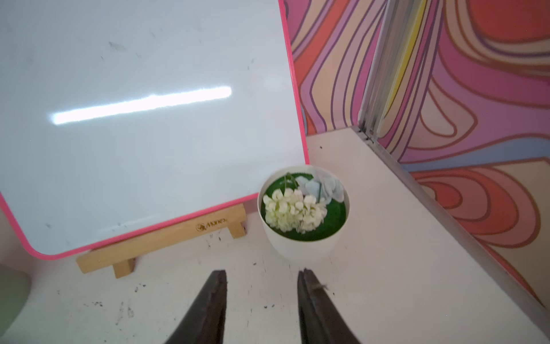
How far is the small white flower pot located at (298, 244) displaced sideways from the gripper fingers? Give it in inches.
right: 1.2 inches
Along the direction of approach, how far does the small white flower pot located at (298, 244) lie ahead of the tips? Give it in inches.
around 2.9 inches
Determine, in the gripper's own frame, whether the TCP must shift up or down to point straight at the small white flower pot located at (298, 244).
down
